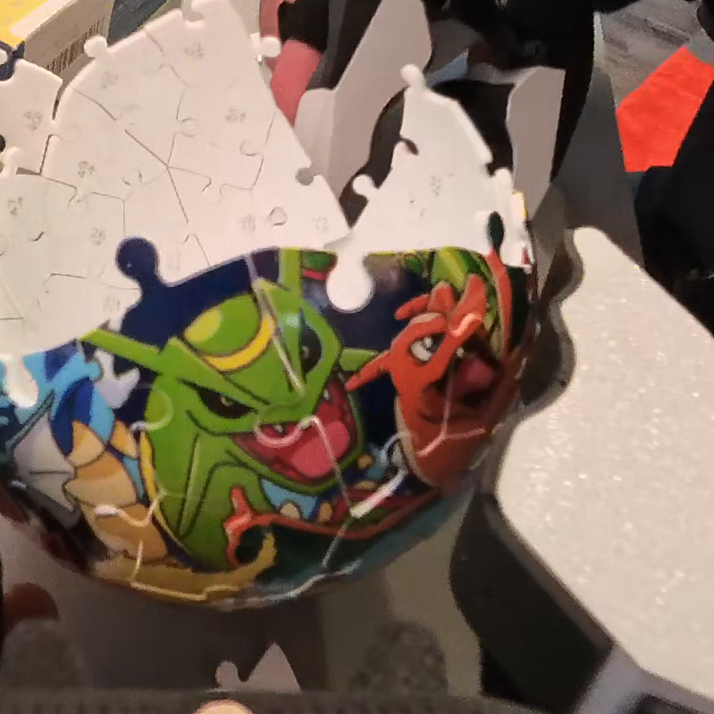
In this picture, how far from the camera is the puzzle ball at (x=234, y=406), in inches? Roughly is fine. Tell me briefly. From where the picture was taken, the puzzle ball at (x=234, y=406) is about 4 in away.
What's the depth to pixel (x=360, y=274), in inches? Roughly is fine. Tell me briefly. In this image, the depth of pixel (x=360, y=274) is roughly 4 in.
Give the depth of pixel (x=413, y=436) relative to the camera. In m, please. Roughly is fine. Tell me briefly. Along the camera's viewing axis, pixel (x=413, y=436) is 0.11 m out.
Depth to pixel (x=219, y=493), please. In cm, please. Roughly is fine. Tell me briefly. From the viewpoint of this photo, pixel (x=219, y=493) is 10 cm away.
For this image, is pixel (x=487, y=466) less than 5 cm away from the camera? no
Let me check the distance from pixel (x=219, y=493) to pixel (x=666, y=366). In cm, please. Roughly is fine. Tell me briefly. Taking depth into account, pixel (x=219, y=493) and pixel (x=666, y=366) are 6 cm apart.
